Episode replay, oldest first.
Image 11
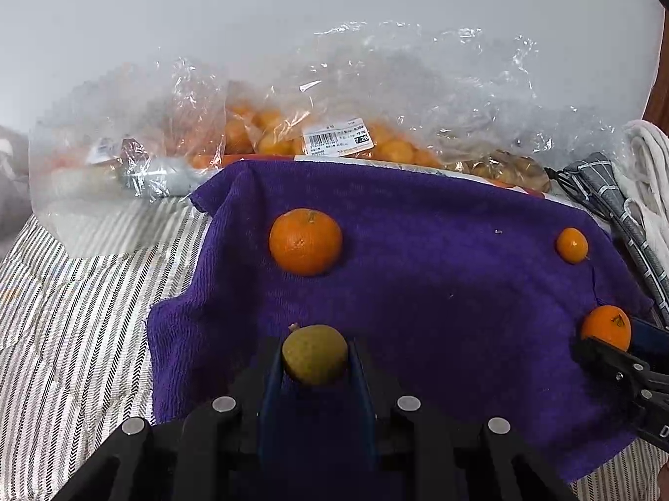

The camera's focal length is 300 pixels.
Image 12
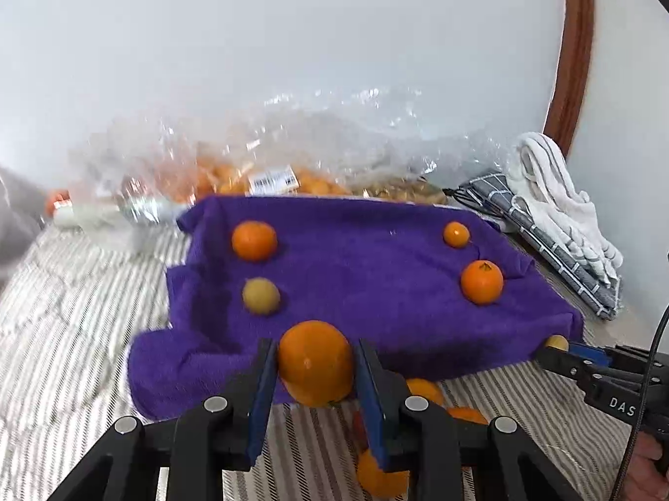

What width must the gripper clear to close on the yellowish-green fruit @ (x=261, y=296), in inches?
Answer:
The yellowish-green fruit @ (x=261, y=296) is approximately 1.1 inches in width.
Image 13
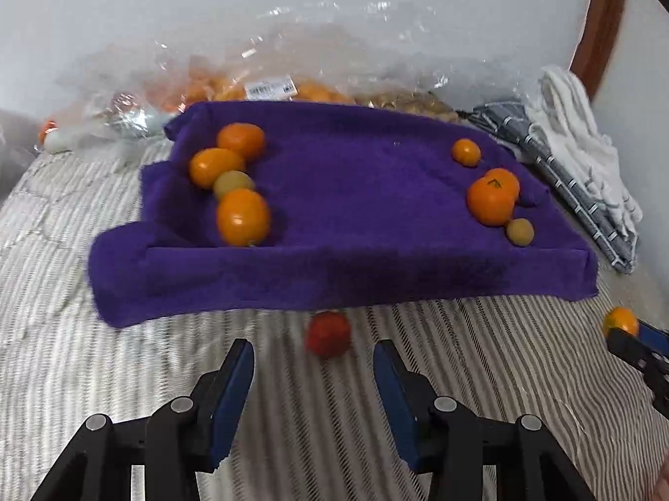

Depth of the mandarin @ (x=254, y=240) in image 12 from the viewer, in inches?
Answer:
From the lens, the mandarin @ (x=254, y=240) in image 12 is about 10.0 inches away.
